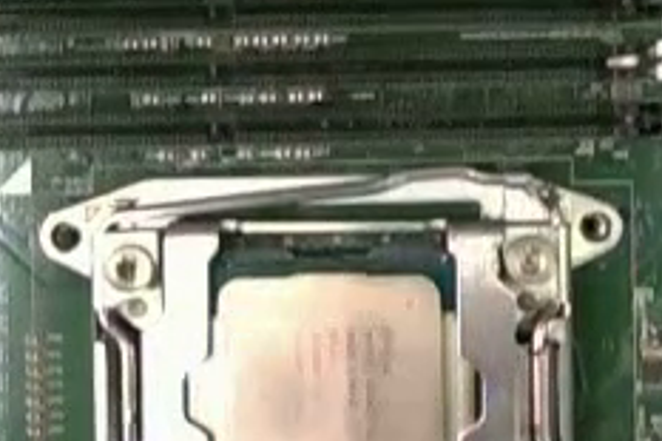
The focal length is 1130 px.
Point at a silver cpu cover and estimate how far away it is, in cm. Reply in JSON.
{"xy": [328, 379], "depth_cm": 19.2}
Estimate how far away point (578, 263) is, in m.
0.200
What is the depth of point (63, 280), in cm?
20.0
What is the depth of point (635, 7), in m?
0.194
